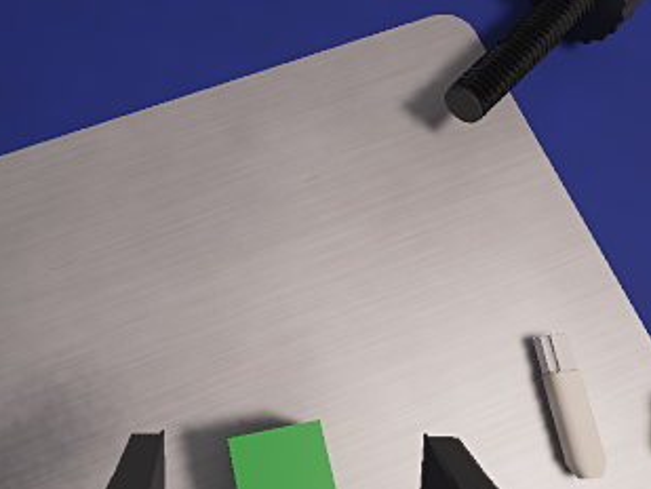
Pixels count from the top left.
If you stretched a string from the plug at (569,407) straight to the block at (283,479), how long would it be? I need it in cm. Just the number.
12

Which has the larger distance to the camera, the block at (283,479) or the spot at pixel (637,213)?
spot at pixel (637,213)

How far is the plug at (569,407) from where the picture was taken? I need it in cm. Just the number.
27

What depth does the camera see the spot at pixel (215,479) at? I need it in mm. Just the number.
256

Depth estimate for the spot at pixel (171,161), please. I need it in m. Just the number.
0.29

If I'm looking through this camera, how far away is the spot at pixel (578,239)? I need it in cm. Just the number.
31

